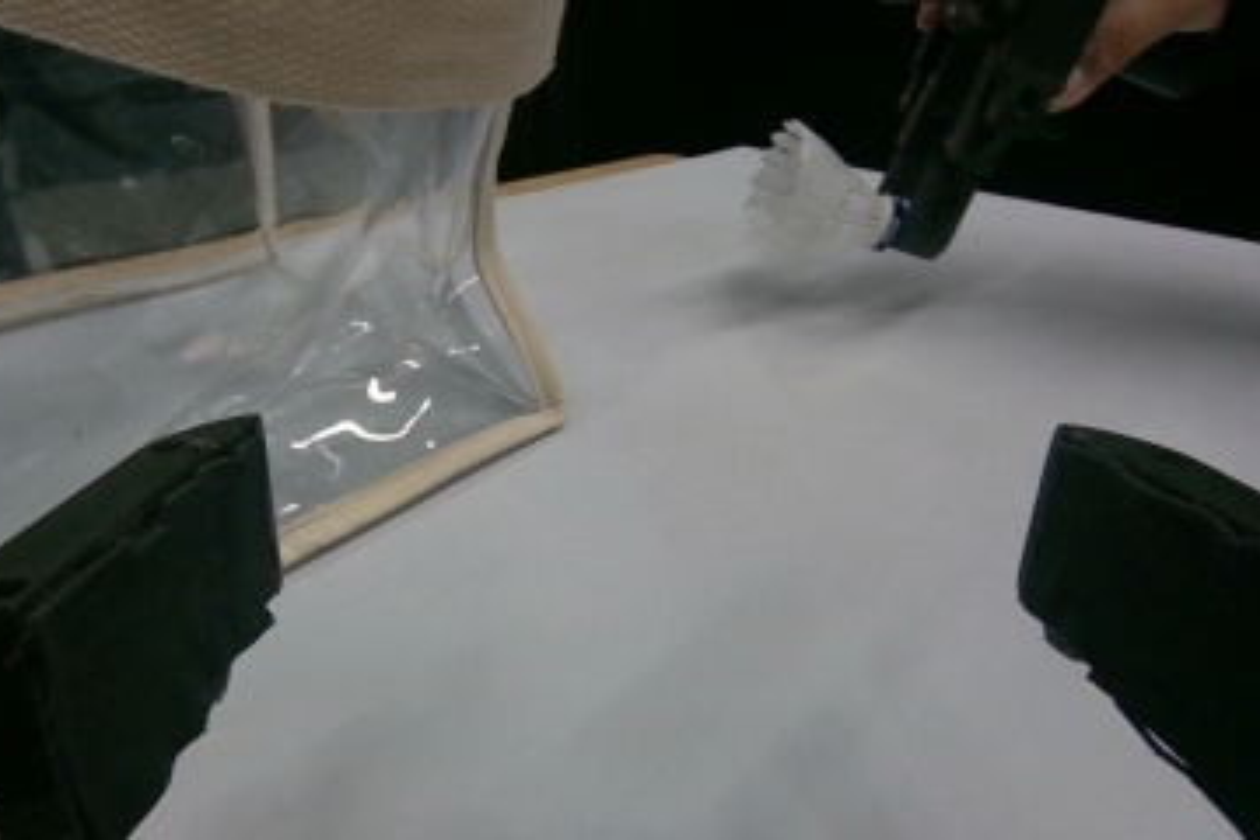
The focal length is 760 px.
(1) Does the white plastic shuttlecock measure wider than 3 centimeters across?
Solution: Yes
